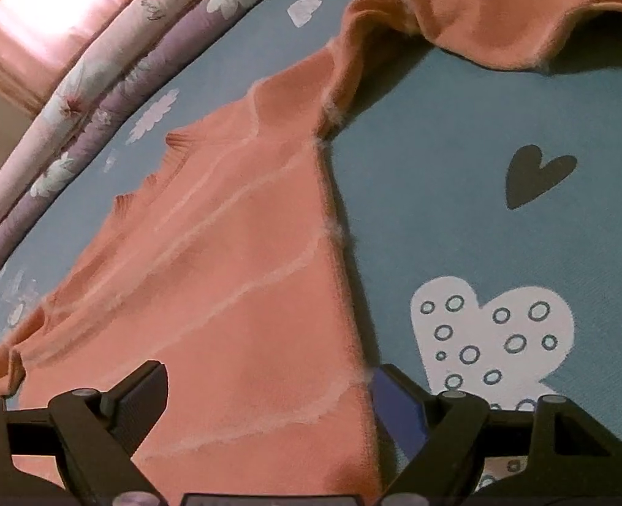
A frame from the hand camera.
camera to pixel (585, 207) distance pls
roughly 7.1 in
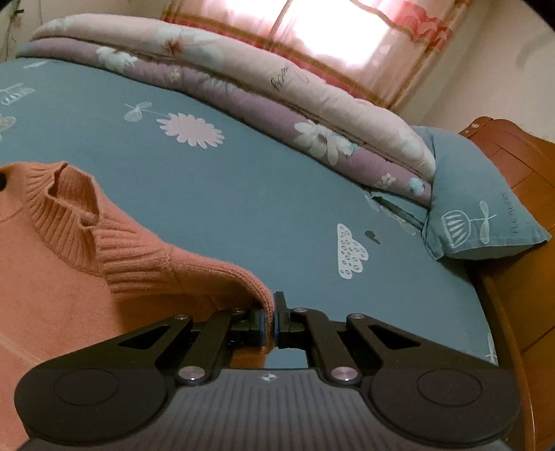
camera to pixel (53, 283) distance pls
roughly 5.9 in
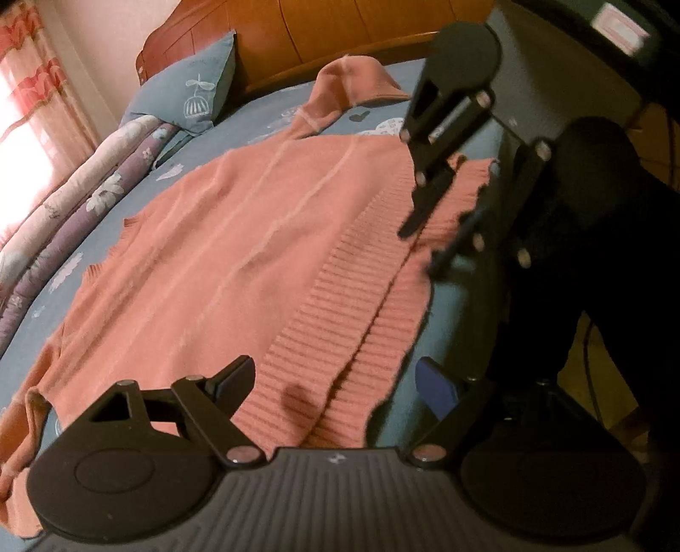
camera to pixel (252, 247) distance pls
roughly 10.9 in
